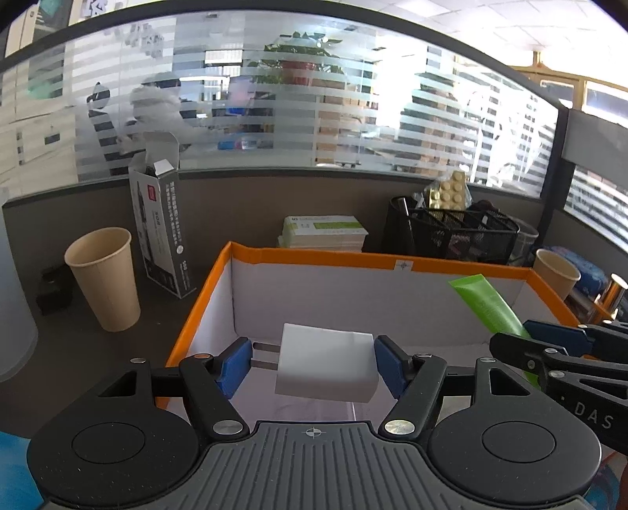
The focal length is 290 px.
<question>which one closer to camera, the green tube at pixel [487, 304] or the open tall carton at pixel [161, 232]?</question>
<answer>green tube</answer>
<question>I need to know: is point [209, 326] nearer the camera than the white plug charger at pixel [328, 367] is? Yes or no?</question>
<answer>No.</answer>
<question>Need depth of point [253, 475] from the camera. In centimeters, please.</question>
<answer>5</answer>
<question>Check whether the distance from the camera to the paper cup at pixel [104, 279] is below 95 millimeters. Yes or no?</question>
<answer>No.</answer>
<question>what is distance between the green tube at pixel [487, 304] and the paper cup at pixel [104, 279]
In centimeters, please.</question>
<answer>31</answer>
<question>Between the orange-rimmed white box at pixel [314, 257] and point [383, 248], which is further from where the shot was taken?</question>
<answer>point [383, 248]</answer>
